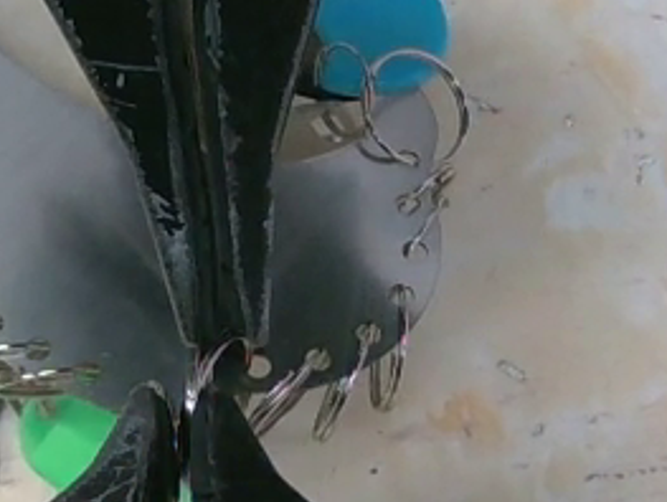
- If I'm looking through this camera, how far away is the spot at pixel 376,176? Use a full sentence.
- The estimated depth of the spot at pixel 376,176 from the camera is 176 mm.
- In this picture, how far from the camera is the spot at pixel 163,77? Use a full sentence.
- The distance between the lens and the spot at pixel 163,77 is 117 mm.
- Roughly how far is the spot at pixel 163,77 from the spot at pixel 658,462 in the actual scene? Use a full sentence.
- Between the spot at pixel 163,77 and the spot at pixel 658,462, the distance is 145 mm.
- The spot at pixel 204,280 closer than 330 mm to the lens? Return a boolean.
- True
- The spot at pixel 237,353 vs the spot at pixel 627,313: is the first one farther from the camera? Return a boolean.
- False
